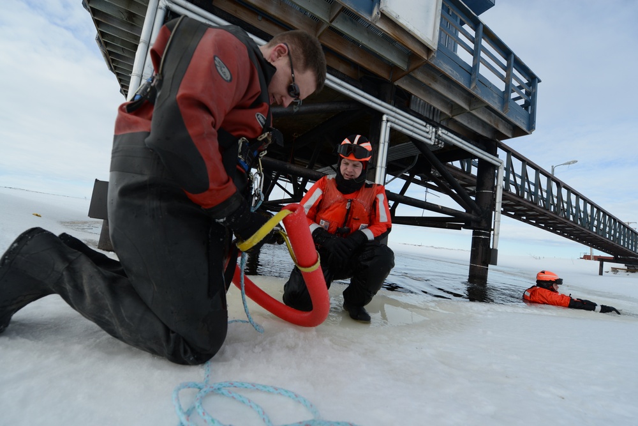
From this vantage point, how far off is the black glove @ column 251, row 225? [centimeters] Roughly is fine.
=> 133 cm
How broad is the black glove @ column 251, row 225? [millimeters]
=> 128 mm
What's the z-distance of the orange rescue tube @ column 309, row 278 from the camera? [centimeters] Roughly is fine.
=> 165 cm
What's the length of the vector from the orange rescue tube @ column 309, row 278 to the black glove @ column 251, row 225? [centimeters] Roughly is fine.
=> 46 cm
